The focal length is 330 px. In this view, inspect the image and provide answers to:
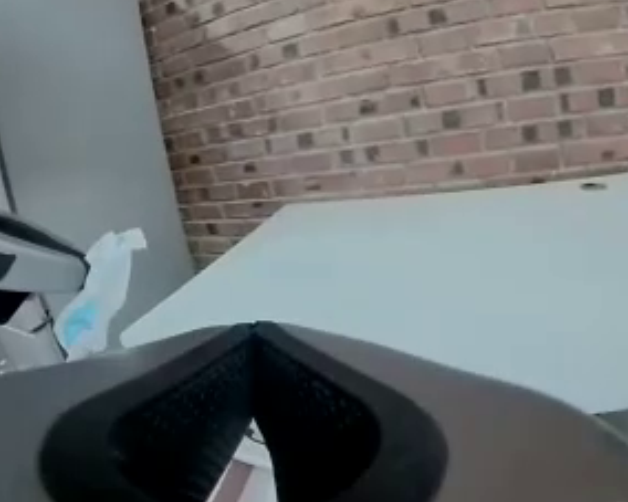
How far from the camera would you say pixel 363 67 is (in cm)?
70.4

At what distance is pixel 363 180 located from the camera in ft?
2.709

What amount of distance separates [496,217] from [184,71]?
34.81 inches

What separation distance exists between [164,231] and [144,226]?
8.4 centimetres

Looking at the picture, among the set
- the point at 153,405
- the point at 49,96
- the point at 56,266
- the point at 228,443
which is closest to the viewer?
the point at 153,405

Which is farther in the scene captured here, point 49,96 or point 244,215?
point 244,215

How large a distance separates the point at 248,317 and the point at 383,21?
0.683 meters

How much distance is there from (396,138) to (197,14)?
0.652 metres

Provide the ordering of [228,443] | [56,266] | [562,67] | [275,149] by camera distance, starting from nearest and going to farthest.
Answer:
1. [228,443]
2. [56,266]
3. [562,67]
4. [275,149]

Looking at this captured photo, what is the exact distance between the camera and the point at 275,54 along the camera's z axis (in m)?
0.741

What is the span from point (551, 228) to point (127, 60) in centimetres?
102.5

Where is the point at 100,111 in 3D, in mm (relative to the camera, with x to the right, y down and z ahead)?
(-509, -314, 646)

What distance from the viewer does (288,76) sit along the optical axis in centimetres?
75.8

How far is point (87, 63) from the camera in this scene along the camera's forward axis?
1.918 ft

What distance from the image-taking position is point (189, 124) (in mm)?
900

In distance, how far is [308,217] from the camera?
0.782 m

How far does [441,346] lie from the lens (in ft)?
1.143

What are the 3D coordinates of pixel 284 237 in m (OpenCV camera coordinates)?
(-0.061, -0.026, 0.695)

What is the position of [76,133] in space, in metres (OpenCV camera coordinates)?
(-0.524, -0.237, 0.591)

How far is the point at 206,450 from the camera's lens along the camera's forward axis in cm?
9.5

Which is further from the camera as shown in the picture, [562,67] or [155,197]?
[155,197]

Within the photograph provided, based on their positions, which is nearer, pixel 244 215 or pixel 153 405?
pixel 153 405

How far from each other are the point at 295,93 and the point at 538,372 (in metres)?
0.747
